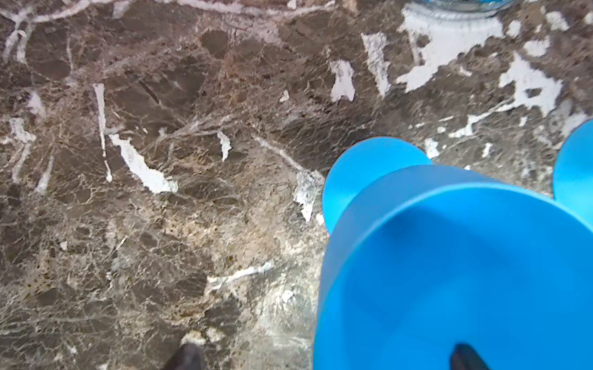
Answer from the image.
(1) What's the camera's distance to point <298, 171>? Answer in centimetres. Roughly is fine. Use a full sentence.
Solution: In this image, the depth of point <298, 171> is roughly 28 centimeters.
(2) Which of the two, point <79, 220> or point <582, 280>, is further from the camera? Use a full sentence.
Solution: Seen from the camera, of point <79, 220> and point <582, 280> the further one is point <79, 220>.
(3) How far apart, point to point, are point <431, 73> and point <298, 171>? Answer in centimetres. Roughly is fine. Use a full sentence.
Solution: Between point <431, 73> and point <298, 171>, the distance is 10 centimeters.
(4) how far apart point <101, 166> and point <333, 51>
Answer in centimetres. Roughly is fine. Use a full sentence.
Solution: The vector from point <101, 166> to point <333, 51> has a length of 15 centimeters.
